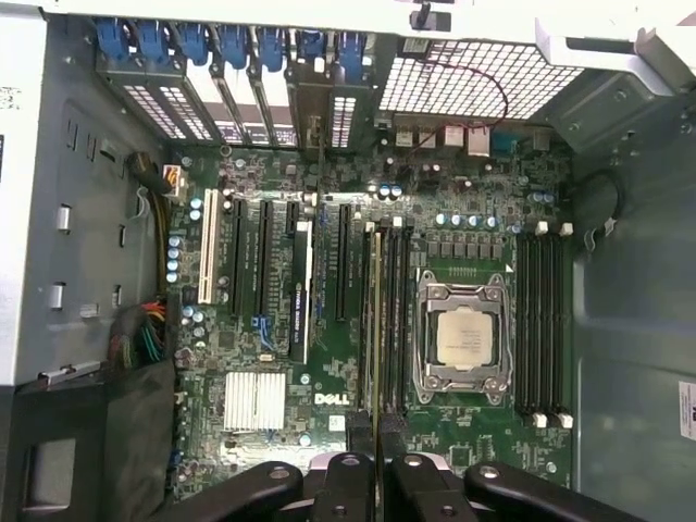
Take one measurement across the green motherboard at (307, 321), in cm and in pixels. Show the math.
True size ≈ 26.6 cm
Edge pixels: (174, 322), (517, 320)
Size in the image = sqrt((517 - 174)^2 + (322 - 320)^2) = 343 px
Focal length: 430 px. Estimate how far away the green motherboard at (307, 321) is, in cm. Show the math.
Depth = focal length * true size / size in the image = 430 * 26.6 / 343 = 33.3 cm
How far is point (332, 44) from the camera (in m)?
0.227
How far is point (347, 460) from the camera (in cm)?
11.9
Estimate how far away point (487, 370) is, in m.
0.331
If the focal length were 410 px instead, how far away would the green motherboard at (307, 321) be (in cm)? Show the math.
Depth = focal length * true size / size in the image = 410 * 26.6 / 343 = 31.8 cm
